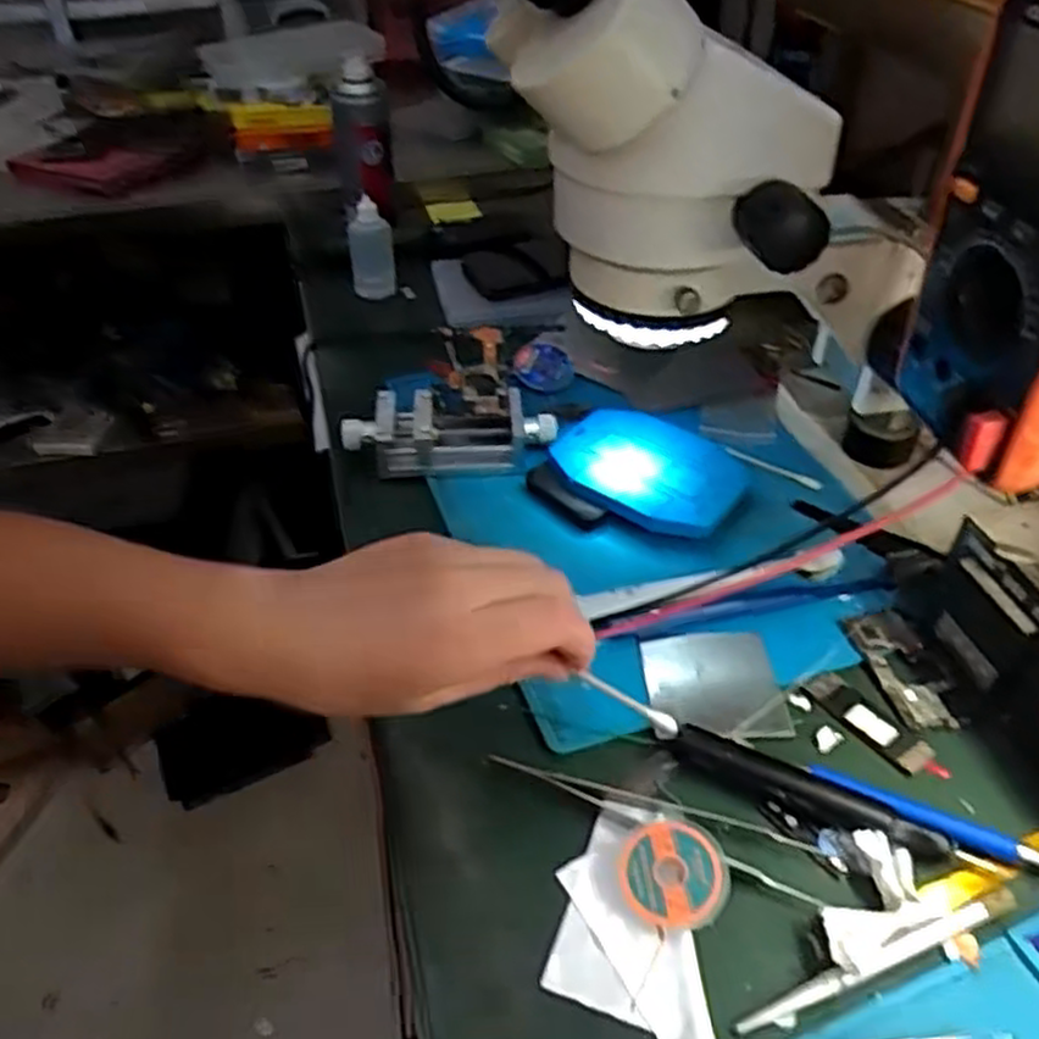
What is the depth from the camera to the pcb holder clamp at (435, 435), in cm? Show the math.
Edge pixels: (340, 435), (559, 432)
Actual size across the line of sight: about 14.6 cm
Size in the image = sqrt((559 - 340)^2 + (435 - 432)^2) = 219 px
Focal length: about 900 px
Depth = focal length * actual size / size in the image = 900 * 14.6 / 219 = 60.0 cm
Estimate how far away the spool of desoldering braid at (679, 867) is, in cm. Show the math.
Edge pixels: (673, 819), (673, 931)
Actual size across the line of sight: about 4.7 cm
Size in the image = 931 - 819 = 112 px
Depth = focal length * actual size / size in the image = 900 * 4.7 / 112 = 37.8 cm
